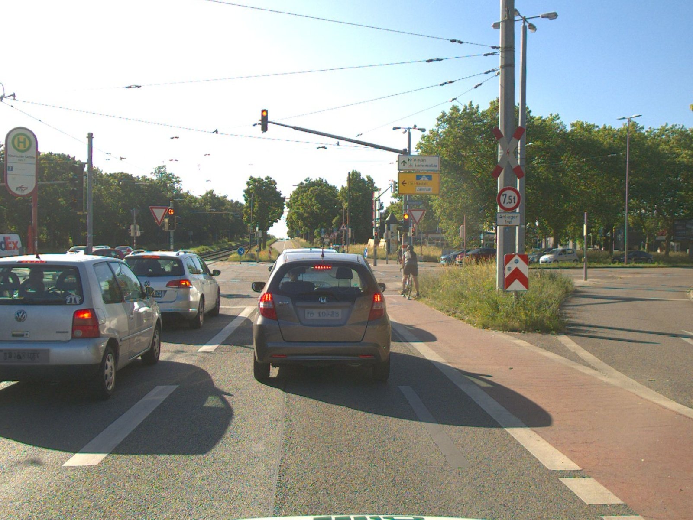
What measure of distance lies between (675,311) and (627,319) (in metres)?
3.23

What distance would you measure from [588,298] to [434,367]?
16202mm

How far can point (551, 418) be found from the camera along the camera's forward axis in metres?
6.69

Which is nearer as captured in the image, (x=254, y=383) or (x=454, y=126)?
(x=254, y=383)

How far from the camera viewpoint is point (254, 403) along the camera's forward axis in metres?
7.36

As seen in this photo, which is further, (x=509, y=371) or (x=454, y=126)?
(x=454, y=126)

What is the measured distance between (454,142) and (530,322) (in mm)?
67349

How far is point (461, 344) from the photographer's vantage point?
12.1 m

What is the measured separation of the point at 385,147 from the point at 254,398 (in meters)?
25.7

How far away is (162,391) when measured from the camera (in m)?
7.50

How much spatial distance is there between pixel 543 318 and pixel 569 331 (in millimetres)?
578

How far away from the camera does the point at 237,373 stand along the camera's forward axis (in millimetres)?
8794

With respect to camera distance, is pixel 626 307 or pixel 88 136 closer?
pixel 88 136

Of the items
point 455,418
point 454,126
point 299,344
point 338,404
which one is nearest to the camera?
point 455,418

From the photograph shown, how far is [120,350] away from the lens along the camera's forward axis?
7.54m

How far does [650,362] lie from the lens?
10.4 m

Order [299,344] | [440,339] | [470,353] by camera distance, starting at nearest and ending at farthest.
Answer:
1. [299,344]
2. [470,353]
3. [440,339]

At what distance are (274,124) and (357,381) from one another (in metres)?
22.2

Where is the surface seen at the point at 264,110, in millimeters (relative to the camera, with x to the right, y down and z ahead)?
(-3367, -5891, 28805)

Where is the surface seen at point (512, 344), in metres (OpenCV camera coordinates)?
(2.88, 1.40, 12.21)

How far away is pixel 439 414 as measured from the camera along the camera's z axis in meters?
6.77

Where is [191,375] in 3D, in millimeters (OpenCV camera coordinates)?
(-1911, 1354, 8603)

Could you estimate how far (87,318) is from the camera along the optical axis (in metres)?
7.27
